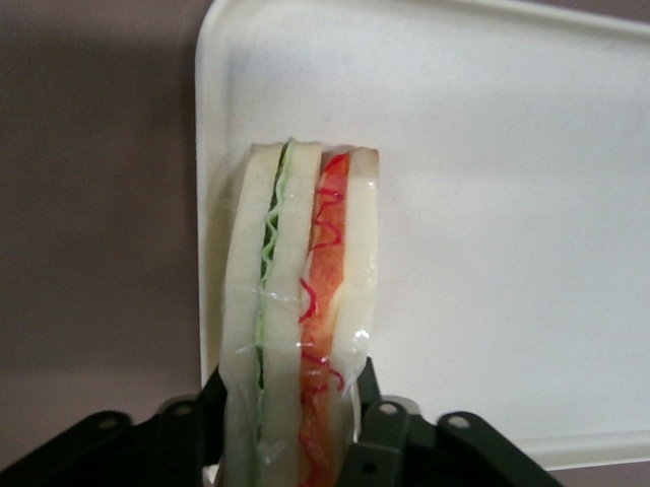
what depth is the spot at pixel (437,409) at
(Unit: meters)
0.248m.

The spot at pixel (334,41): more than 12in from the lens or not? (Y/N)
N.

